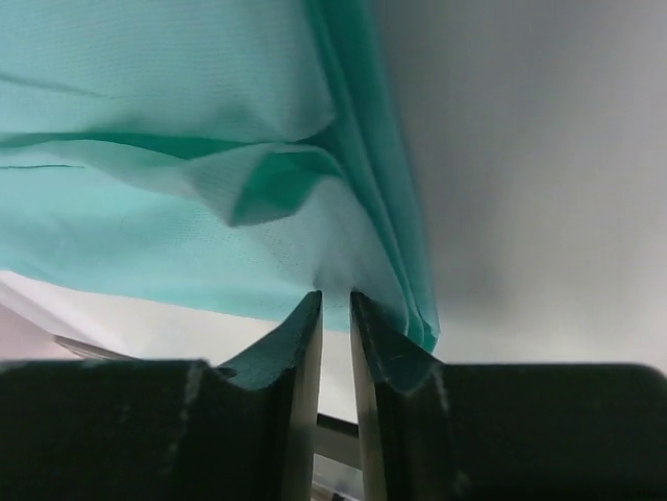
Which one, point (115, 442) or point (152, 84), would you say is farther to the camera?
point (152, 84)

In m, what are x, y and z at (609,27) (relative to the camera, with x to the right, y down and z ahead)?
(0.049, -0.040, 0.075)

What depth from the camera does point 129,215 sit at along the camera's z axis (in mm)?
191

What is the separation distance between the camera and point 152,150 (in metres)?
0.15

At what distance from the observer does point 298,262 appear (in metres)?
0.16

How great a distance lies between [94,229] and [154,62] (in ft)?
0.41

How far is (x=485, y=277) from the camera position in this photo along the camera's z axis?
143 millimetres

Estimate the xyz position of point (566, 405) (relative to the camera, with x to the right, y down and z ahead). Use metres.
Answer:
(0.020, 0.014, 0.036)

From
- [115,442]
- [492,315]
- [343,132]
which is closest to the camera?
[115,442]

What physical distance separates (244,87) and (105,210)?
0.394 feet

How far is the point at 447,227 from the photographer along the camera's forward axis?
131 millimetres

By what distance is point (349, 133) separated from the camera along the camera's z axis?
119 mm

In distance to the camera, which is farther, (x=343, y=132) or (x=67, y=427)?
(x=343, y=132)

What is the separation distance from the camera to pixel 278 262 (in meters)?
0.17

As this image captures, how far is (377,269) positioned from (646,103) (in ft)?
0.28

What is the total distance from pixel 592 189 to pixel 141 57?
0.13m

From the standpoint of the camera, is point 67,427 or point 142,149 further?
point 142,149

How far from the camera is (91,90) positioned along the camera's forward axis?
141 mm

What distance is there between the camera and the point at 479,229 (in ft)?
0.41

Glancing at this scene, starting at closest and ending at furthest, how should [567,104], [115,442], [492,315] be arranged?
[115,442]
[567,104]
[492,315]

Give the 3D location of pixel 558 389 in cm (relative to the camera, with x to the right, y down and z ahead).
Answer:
(2.0, 1.3, 3.7)

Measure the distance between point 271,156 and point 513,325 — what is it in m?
0.11

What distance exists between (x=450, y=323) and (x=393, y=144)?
88 mm
